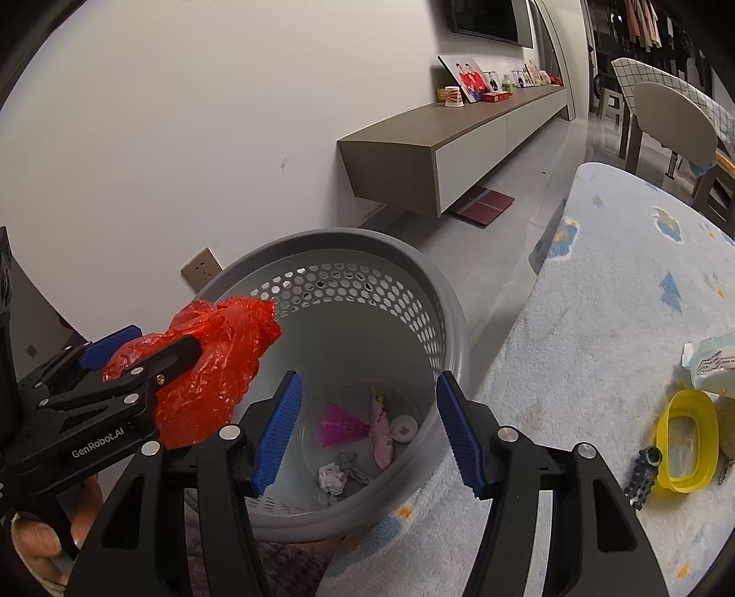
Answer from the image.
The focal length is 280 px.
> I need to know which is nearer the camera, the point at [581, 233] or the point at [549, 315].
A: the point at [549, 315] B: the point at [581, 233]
A
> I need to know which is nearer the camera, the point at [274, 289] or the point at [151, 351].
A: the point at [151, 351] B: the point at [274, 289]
A
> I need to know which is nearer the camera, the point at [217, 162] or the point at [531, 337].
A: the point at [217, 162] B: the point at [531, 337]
B
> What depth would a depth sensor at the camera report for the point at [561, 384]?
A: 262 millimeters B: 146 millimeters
B
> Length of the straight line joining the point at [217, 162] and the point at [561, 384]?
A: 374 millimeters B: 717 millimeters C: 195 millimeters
B
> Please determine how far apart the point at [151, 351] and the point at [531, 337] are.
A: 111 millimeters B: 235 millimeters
B
